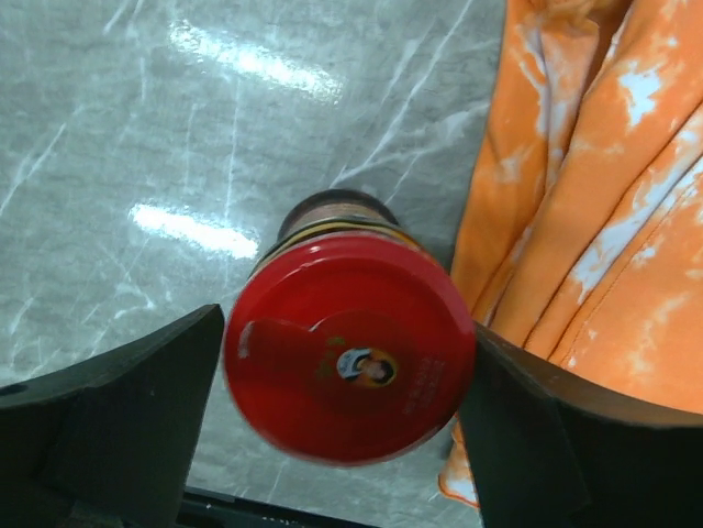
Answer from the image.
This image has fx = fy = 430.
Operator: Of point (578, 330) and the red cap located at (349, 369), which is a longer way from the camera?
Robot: point (578, 330)
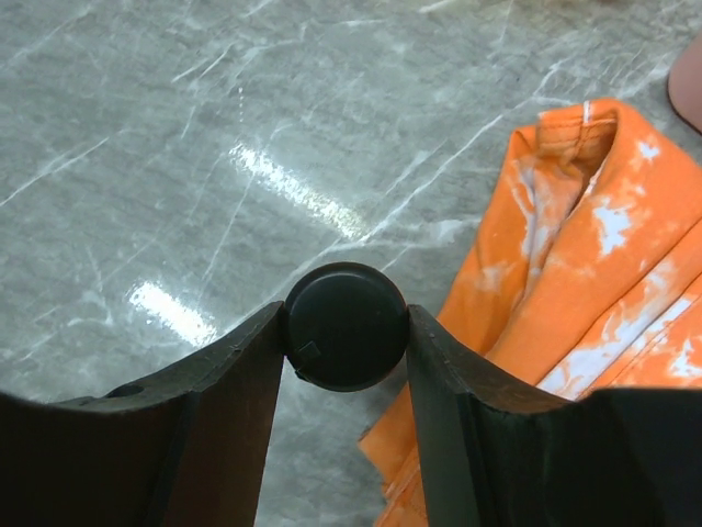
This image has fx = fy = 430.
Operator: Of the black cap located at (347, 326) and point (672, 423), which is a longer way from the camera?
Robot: black cap located at (347, 326)
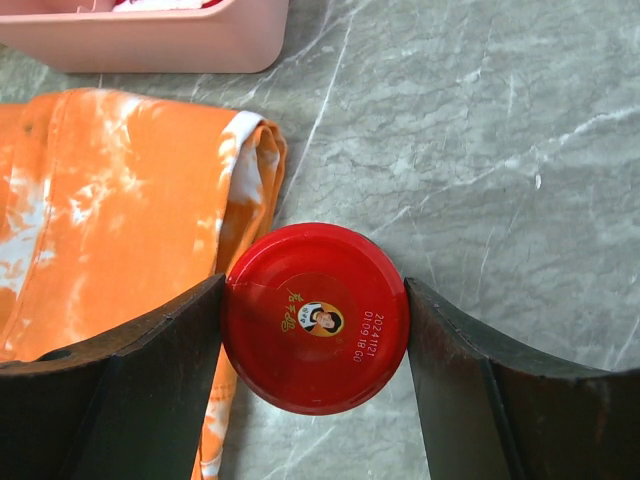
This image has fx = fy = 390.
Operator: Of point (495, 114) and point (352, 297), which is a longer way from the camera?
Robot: point (495, 114)
